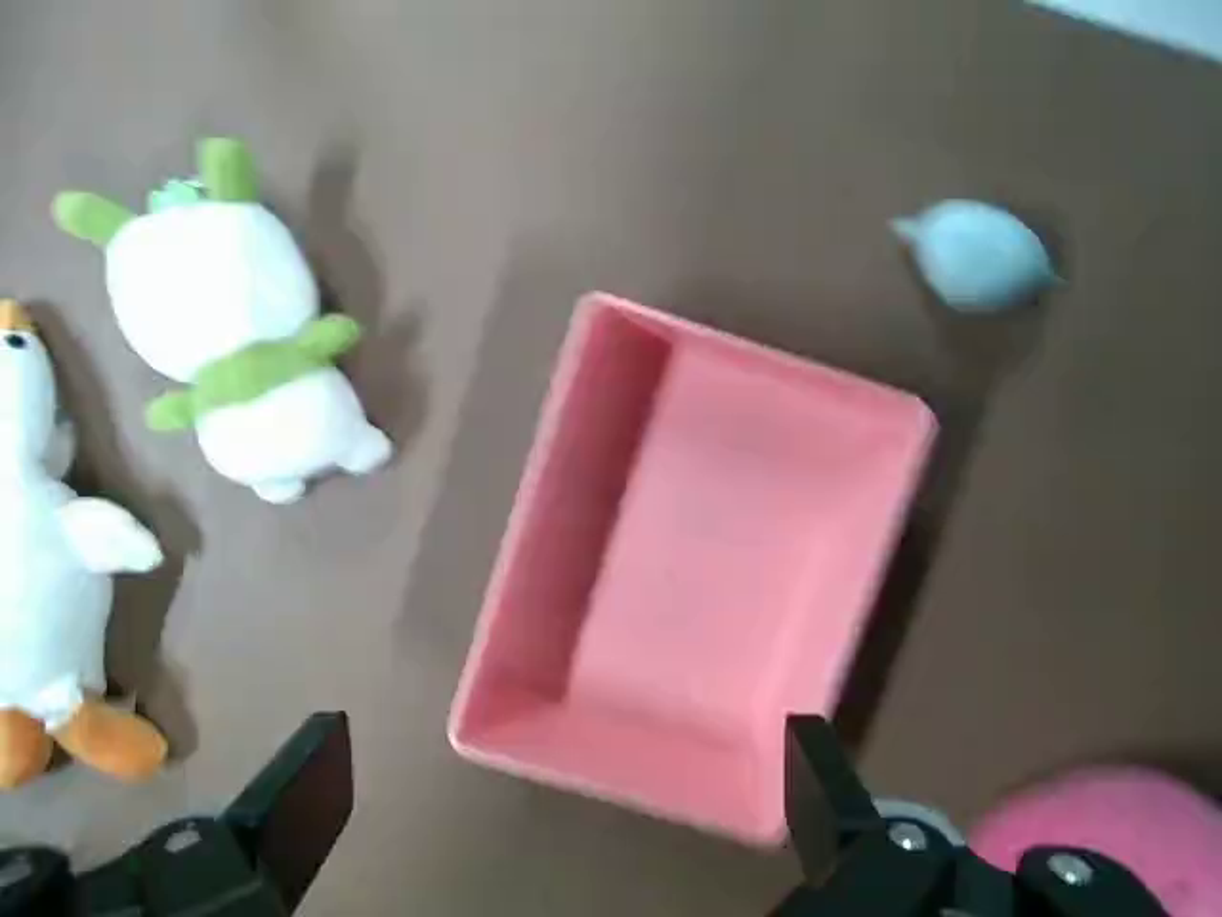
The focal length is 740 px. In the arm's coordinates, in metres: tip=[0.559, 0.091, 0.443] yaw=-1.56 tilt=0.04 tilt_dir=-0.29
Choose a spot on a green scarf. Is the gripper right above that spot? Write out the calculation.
Green scarf: pixel (260, 367)
Where the gripper would land: (598, 490)
Gap right in the picture ≈ -0.223 m
Gap up in the picture ≈ 0.091 m
Picture right, in the arm's axes = (cos(yaw), sin(yaw)) = (cos(-1.56), sin(-1.56)) = (0.011, -1.000)
Picture up, in the arm's axes = (-sin(yaw), cos(yaw)) = (1.000, 0.011)
Move = gap right · picture right + gap up · picture up = -0.223 · (0.011, -1.000) + 0.091 · (1.000, 0.011) = (0.089, 0.224) m
New position = tip + move = (0.559, 0.091) + (0.089, 0.224) = (0.648, 0.315) m
Length of the move = √(0.089² + 0.224²) = 0.241 m
Lined up (within 0.02 m)? 0.241 ≥ 0.02, so no
